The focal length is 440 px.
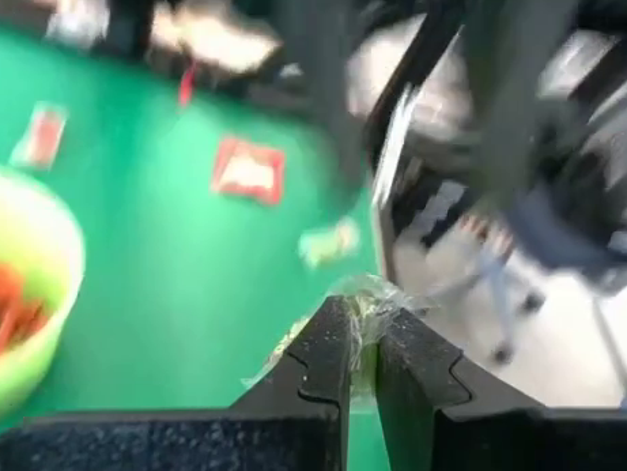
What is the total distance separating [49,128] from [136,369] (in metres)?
0.280

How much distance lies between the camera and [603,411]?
0.036m

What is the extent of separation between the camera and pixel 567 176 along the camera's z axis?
4.773 feet

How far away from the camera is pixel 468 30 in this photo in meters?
0.128

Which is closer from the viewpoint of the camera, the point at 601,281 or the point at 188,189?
the point at 188,189

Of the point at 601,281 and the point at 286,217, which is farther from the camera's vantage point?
the point at 601,281

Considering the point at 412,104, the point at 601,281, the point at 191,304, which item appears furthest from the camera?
the point at 601,281

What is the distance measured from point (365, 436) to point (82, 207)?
0.346 metres

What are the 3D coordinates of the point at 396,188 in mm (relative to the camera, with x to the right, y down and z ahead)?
(137, -77, 728)

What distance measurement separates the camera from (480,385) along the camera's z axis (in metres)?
0.064

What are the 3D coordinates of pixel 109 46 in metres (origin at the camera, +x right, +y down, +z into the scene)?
(-0.259, -0.239, 0.563)

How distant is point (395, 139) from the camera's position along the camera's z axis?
0.615 metres

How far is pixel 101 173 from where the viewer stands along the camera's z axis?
462 mm

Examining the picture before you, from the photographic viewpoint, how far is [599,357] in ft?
6.173

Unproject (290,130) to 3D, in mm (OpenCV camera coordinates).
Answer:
(-33, -150, 631)

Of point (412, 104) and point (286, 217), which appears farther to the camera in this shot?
point (412, 104)

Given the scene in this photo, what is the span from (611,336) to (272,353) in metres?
2.161

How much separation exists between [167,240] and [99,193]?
3.28 inches

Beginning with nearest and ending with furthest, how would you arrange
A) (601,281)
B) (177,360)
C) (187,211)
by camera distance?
1. (177,360)
2. (187,211)
3. (601,281)

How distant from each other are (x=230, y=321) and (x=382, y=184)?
30.8 centimetres

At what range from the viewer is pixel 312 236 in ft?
1.720

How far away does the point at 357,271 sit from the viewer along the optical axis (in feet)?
1.698

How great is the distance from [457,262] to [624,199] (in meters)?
0.639
